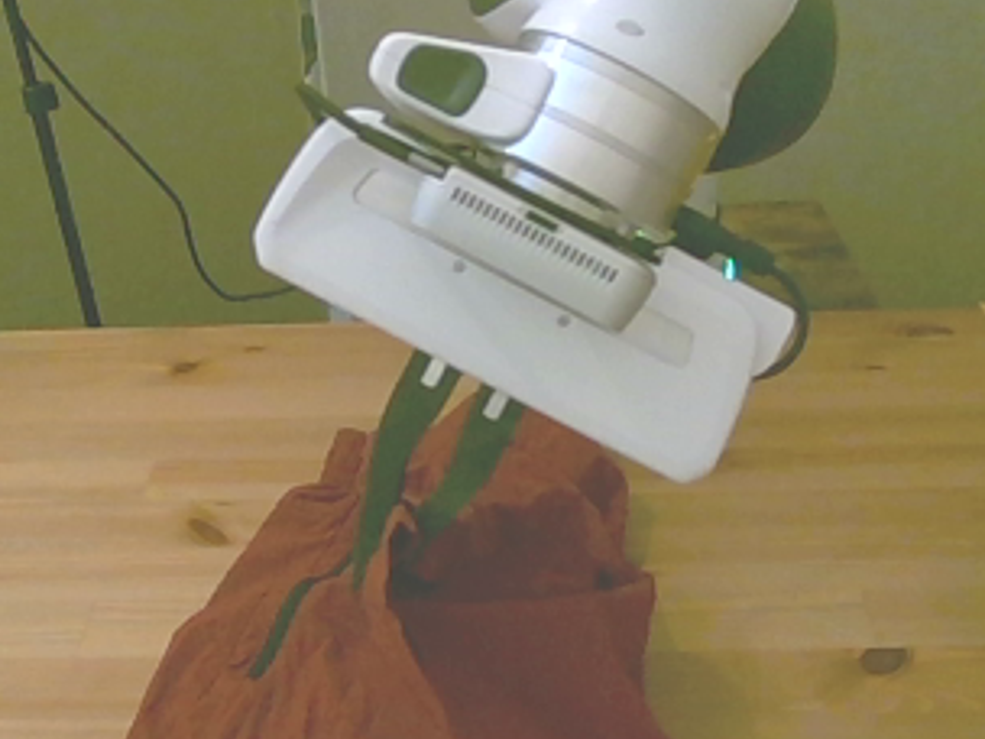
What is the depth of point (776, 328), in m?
0.498
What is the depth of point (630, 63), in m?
0.453
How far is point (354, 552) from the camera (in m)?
0.511
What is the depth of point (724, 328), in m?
0.485
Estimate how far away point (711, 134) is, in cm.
47.6
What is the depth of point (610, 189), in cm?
46.1
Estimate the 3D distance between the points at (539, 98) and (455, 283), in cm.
7.7
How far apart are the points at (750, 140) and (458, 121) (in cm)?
17.1
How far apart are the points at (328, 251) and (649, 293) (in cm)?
12.5
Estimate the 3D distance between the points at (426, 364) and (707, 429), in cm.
11.3
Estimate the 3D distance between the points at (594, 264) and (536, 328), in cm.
3.3
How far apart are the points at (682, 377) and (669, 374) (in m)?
0.005
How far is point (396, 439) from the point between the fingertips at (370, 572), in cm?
5.9
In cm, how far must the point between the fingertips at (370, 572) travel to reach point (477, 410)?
8.3
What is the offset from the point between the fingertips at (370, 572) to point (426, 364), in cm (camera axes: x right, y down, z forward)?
2.3, -8.5, -2.1
